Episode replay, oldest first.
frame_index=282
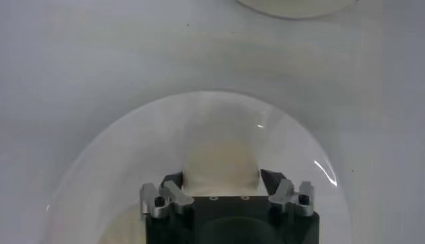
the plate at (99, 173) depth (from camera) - 20.4 cm
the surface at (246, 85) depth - 25.6 cm
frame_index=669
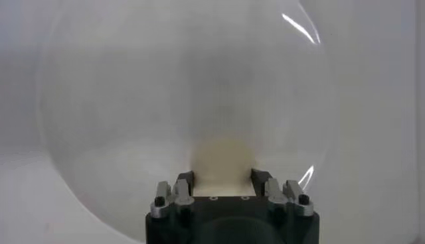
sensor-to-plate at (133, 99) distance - 23.4 cm
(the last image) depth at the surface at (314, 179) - 29.2 cm
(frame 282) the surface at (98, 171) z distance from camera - 20.4 cm
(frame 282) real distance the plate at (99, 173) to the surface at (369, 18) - 37.9 cm
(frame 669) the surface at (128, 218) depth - 23.9 cm
